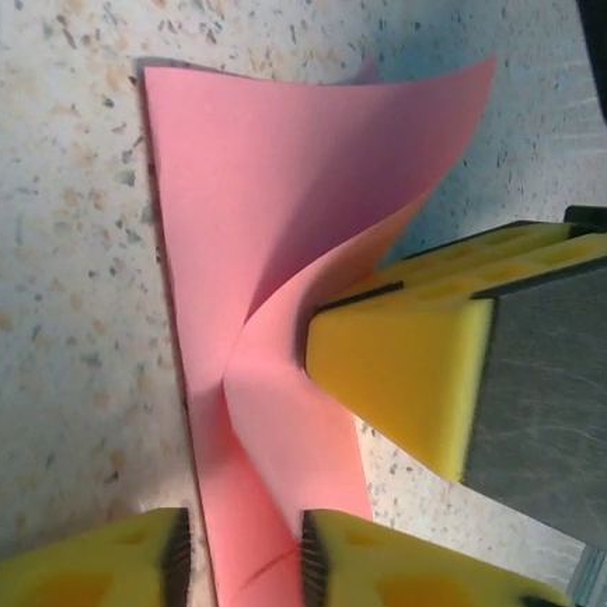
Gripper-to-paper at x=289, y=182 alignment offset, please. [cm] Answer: 0.9 cm to the right and 4.9 cm up, roughly.
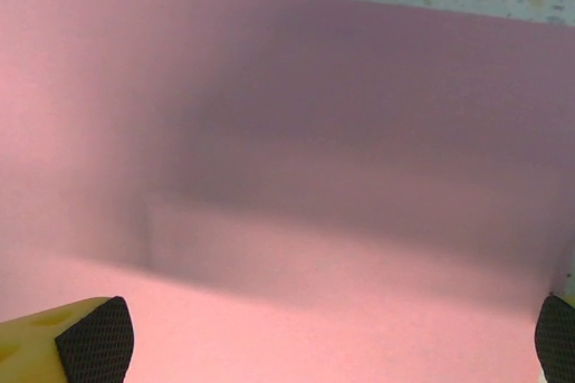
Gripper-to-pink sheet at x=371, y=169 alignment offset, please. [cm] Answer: 0.8 cm to the right and 2.7 cm up, roughly.
